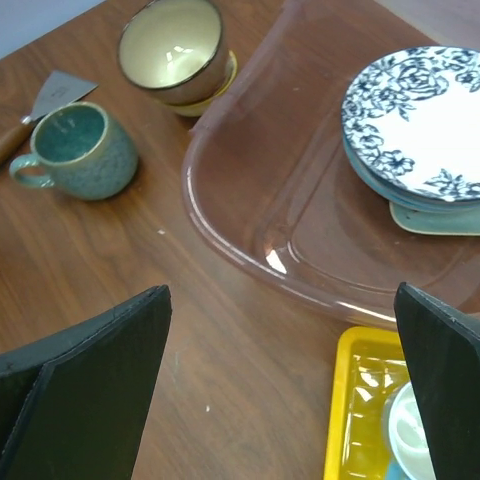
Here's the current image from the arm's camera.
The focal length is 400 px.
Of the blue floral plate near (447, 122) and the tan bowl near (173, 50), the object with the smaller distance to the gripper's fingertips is the blue floral plate.
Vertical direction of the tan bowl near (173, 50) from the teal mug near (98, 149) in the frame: up
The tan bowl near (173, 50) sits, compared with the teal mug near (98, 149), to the right in the photo.
